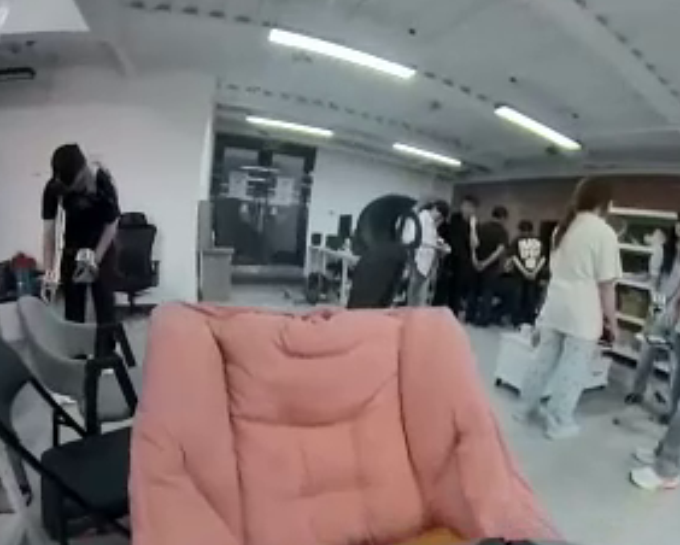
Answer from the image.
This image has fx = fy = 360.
depth from camera for the spot at (437, 370)
0.74 m
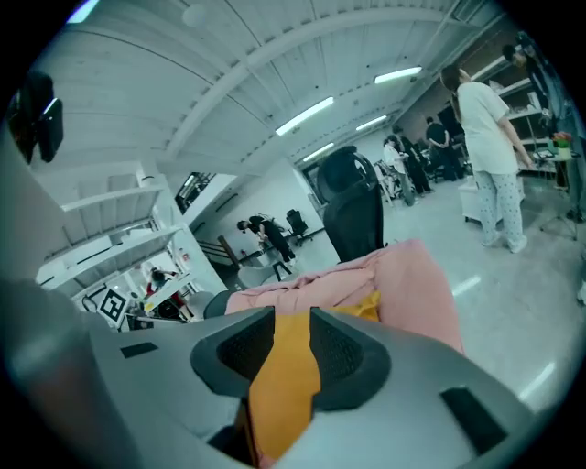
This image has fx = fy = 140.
depth from camera for the spot at (261, 170)
4.06 m
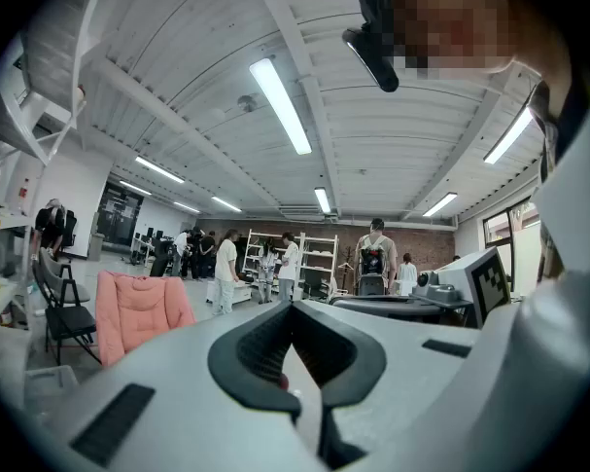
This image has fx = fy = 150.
depth from camera for the spot at (272, 146)
2.20 m
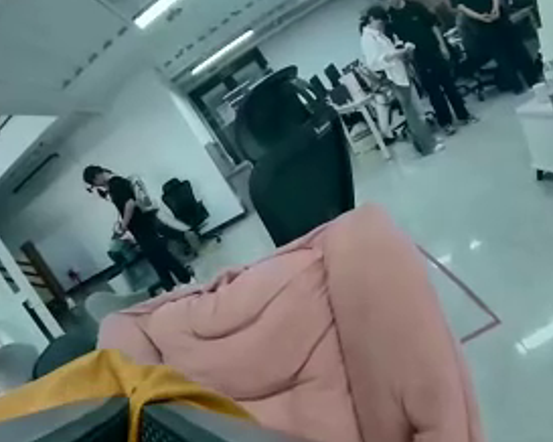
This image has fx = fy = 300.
depth from camera for the spot at (21, 376)
0.94 m
